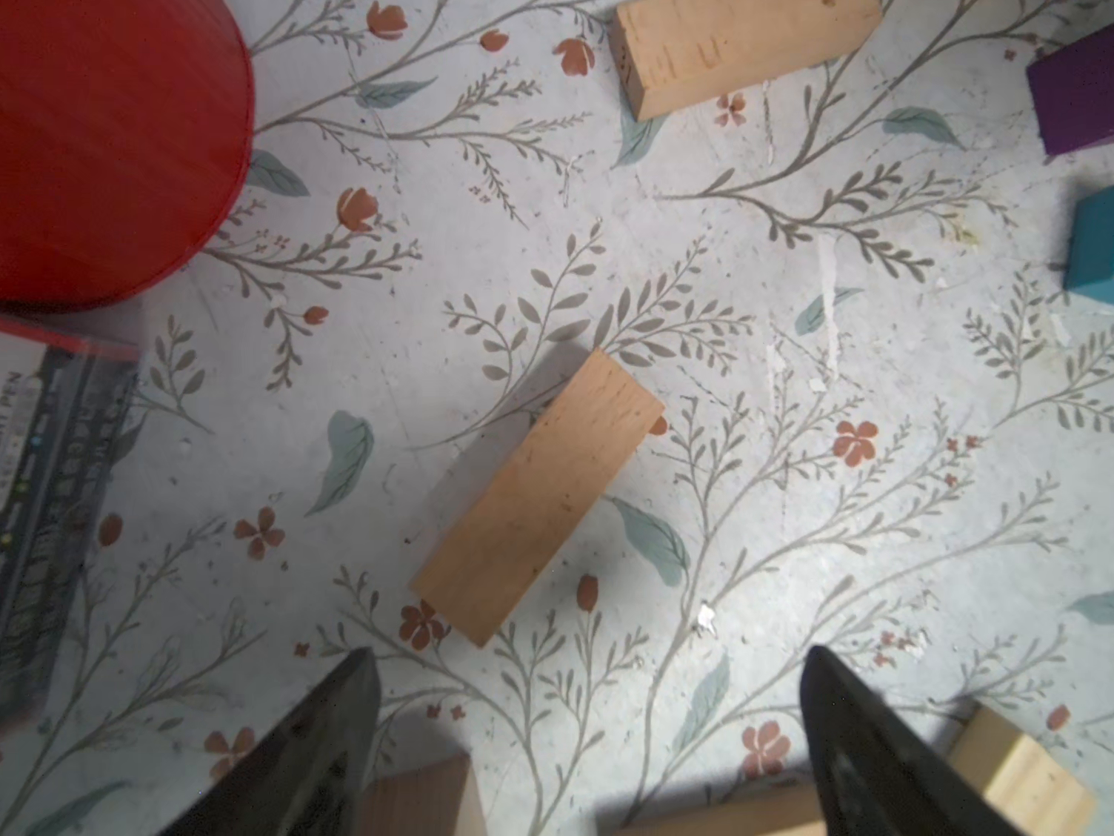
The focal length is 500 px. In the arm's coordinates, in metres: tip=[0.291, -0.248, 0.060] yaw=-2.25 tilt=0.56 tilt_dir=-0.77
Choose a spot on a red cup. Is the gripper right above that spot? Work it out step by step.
Red cup: at (46, 115)
Going straight down, the gripper lands at: (574, 599)
Error right in the image: about -0.099 m
Error up in the image: about 0.099 m
Image right, in the arm's axes = (cos(yaw), sin(yaw)) = (cos(-2.25), sin(-2.25)) = (-0.628, -0.778)
Image up, in the arm's axes = (-sin(yaw), cos(yaw)) = (0.778, -0.628)
Move = error right * image right + error up * image up = -0.099 * (-0.628, -0.778) + 0.099 * (0.778, -0.628) = (0.139, 0.015) m
Goal = tip + move = (0.291, -0.248) + (0.139, 0.015) = (0.430, -0.233) m
Distance to move = sqrt(0.139^2 + 0.015^2) = 0.140 m
Lined up (within 0.02 m)? 0.140 >= 0.02, so no
